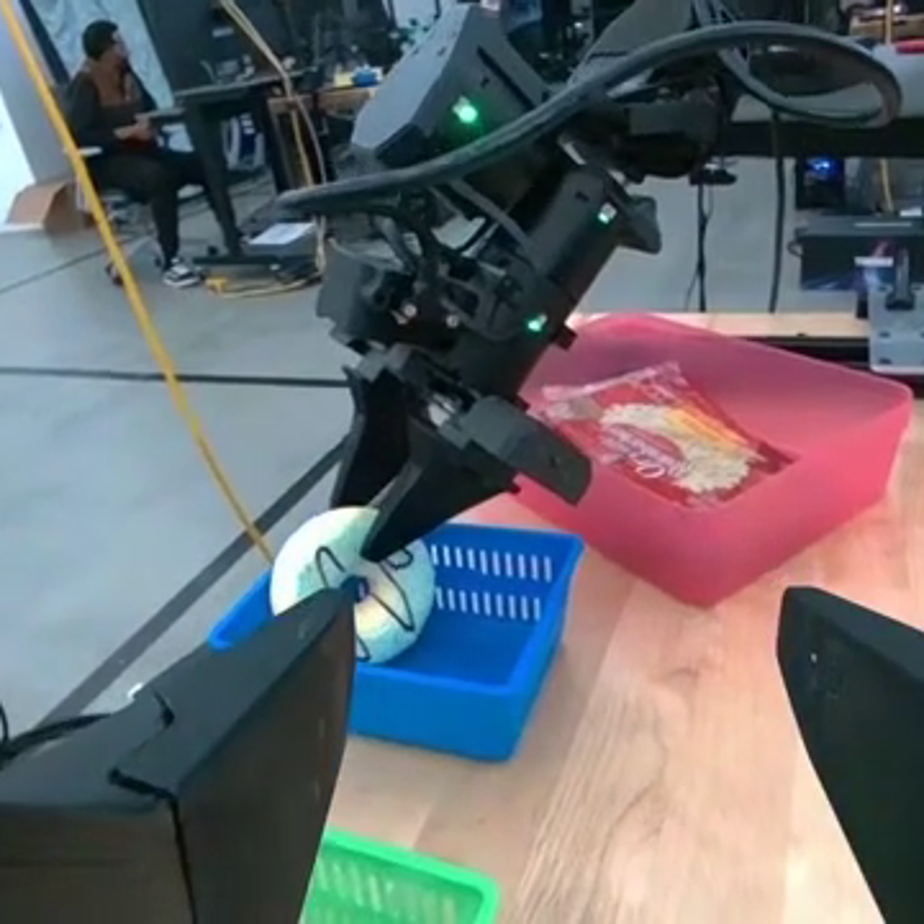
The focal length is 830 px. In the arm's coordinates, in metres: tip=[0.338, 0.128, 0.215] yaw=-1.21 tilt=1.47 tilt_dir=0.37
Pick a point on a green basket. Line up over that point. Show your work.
Green basket: pixel (381, 884)
Spot straight below the gripper: below the image
Gap right in the image ≈ -0.070 m
Gap up in the image ≈ 0.097 m
Image right, in the arm's axes = (cos(yaw), sin(yaw)) = (cos(-1.21), sin(-1.21)) = (0.353, -0.936)
Image up, in the arm's axes = (-sin(yaw), cos(yaw)) = (0.936, 0.353)
Move = gap right × image right + gap up × image up = -0.070 × (0.353, -0.936) + 0.097 × (0.936, 0.353) = (0.066, 0.100) m
New position = tip + move = (0.338, 0.128) + (0.066, 0.100) = (0.404, 0.228) m
Length of the move = √(0.066² + 0.100²) = 0.120 m
Already lined up (within 0.02 m)? 0.120 ≥ 0.02, so no
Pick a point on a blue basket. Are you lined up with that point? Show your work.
Blue basket: pixel (442, 701)
Spot straight below the gripper: below the image
Gap right in the image ≈ -0.053 m
Gap up in the image ≈ 0.177 m
Image right, in the arm's axes = (cos(yaw), sin(yaw)) = (cos(-1.21), sin(-1.21)) = (0.353, -0.936)
Image up, in the arm's axes = (-sin(yaw), cos(yaw)) = (0.936, 0.353)
Move = gap right × image right + gap up × image up = -0.053 × (0.353, -0.936) + 0.177 × (0.936, 0.353) = (0.147, 0.112) m
New position = tip + move = (0.338, 0.128) + (0.147, 0.112) = (0.485, 0.240) m
Length of the move = √(0.147² + 0.112²) = 0.185 m
Lined up (within 0.02 m)? 0.185 ≥ 0.02, so no
